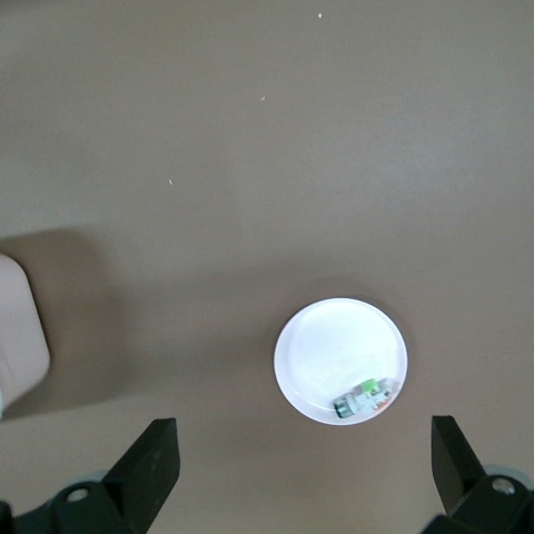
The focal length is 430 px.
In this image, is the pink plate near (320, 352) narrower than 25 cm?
yes
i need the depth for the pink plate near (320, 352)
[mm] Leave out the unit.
609
